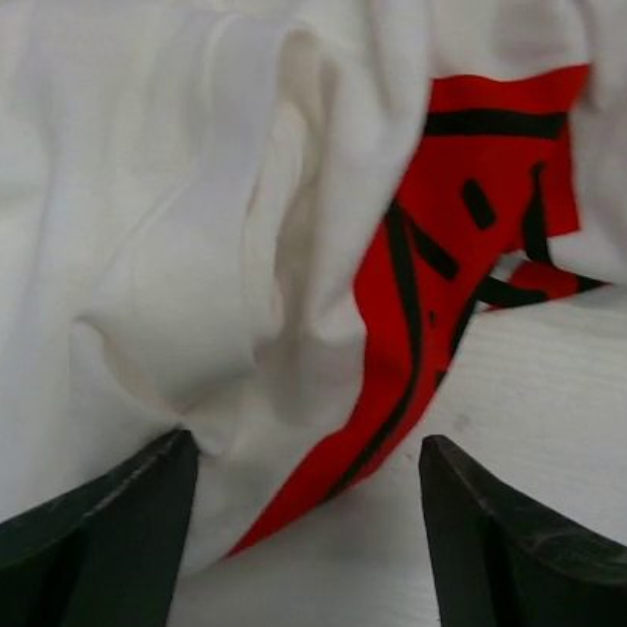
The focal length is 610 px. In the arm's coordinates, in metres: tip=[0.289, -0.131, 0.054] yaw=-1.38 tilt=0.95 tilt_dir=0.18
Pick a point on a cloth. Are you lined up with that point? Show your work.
Cloth: pixel (134, 218)
Where the gripper would land if it went straight down: (307, 445)
Error right in the image ≈ -0.042 m
Error up in the image ≈ 0.056 m
Image right, in the arm's axes = (cos(yaw), sin(yaw)) = (cos(-1.38), sin(-1.38)) = (0.190, -0.982)
Image up, in the arm's axes = (-sin(yaw), cos(yaw)) = (0.982, 0.190)
Move = error right × image right + error up × image up = -0.042 × (0.190, -0.982) + 0.056 × (0.982, 0.190) = (0.047, 0.052) m
Target = tip + move = (0.289, -0.131) + (0.047, 0.052) = (0.336, -0.079) m
Distance to move = √(0.047² + 0.052²) = 0.070 m
Lined up (within 0.02 m)? 0.070 ≥ 0.02, so no
